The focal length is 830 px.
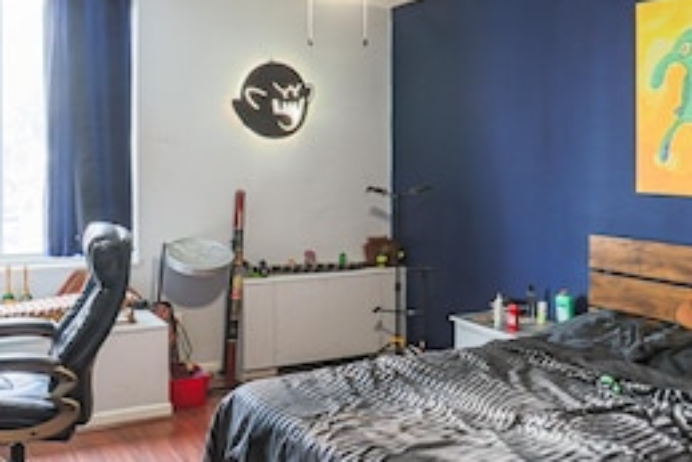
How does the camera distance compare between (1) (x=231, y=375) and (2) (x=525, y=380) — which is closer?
(2) (x=525, y=380)

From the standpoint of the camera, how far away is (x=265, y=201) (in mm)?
5660

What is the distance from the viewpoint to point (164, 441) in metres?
4.45

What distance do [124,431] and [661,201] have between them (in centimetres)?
307

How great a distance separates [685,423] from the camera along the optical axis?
105 inches

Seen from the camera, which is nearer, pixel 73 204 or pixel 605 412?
pixel 605 412

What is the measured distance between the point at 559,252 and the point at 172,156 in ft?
8.23

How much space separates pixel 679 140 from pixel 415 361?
1.63 metres

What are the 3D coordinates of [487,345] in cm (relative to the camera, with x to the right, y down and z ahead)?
(65, 51, 374)

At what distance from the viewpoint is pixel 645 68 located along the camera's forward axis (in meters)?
3.95

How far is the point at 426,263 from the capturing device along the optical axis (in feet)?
18.8

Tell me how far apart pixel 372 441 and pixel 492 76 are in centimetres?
300

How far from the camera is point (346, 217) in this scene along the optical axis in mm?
5935

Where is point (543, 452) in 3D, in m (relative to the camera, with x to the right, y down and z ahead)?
(0.59, 0.66, 2.48)

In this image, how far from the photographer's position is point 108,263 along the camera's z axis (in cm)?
327

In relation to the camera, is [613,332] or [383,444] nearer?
[383,444]

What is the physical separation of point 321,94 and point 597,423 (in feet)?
11.7

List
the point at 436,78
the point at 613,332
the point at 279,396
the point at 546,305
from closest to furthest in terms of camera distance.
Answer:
the point at 279,396, the point at 613,332, the point at 546,305, the point at 436,78

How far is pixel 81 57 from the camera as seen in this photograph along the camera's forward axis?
5.02 metres

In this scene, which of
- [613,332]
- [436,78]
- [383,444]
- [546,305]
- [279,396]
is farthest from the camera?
[436,78]

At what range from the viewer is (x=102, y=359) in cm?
469

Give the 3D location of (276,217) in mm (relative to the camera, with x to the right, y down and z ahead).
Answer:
(-467, -100, 5706)

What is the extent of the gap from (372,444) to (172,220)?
3.13 meters
